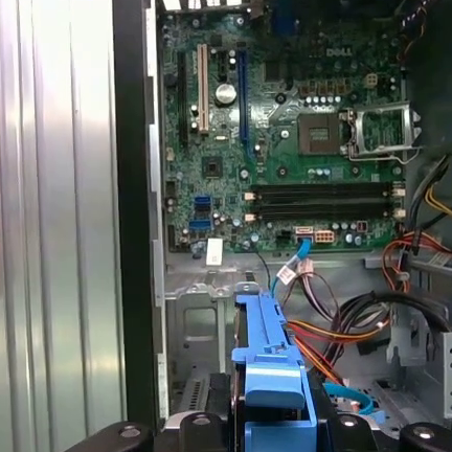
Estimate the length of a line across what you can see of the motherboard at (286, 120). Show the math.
Real size ≈ 23.0 cm
Opposite edges: (285, 20), (288, 248)
Size in the image = √((288 − 285)² + (248 − 20)²) = 228 px
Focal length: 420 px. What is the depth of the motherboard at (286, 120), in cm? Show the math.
Depth = focal length × real size ÷ size in the image = 420 × 23.0 ÷ 228 = 42.4 cm
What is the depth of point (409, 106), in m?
0.402
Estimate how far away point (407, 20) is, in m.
0.415
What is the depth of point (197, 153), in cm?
42.1
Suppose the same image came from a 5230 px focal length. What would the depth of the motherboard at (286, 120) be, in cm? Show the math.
Depth = focal length × real size ÷ size in the image = 5230 × 23.0 ÷ 228 = 527.6 cm
